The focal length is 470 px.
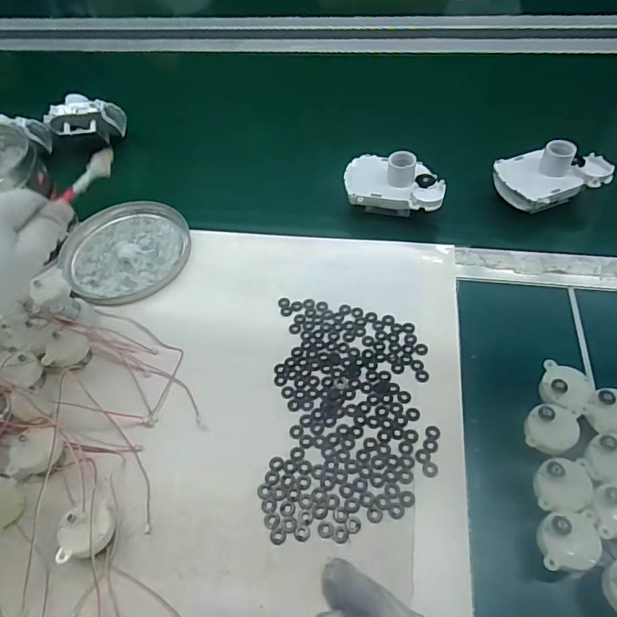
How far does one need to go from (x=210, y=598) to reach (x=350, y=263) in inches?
11.49

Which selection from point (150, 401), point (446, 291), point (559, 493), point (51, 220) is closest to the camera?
point (559, 493)

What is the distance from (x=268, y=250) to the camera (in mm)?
467

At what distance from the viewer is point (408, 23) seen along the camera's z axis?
0.797 metres

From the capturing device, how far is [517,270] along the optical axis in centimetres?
43.1

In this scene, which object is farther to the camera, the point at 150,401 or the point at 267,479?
the point at 150,401

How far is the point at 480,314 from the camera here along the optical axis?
40.7 cm

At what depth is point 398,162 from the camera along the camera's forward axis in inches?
18.24

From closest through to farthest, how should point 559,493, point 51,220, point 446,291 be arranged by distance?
point 559,493 → point 51,220 → point 446,291

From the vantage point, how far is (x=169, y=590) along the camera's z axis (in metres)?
0.295

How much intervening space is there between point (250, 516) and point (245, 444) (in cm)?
5.1

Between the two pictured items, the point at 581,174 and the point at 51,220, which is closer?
the point at 51,220

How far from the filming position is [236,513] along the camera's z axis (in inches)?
12.76

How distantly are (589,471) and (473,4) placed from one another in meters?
0.962

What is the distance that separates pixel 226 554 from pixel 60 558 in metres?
0.102

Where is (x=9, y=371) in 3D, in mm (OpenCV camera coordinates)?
(-239, 50, 374)

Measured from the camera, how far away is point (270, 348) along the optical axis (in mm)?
402

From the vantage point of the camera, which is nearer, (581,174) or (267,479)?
(267,479)

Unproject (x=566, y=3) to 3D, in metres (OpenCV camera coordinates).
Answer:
(0.510, -0.603, 0.926)

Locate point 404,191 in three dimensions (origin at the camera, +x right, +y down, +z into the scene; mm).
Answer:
(95, -116, 463)

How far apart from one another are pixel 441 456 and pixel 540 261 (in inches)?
8.49

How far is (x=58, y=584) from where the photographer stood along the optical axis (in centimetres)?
30.1

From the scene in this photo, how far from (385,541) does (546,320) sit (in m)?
0.229
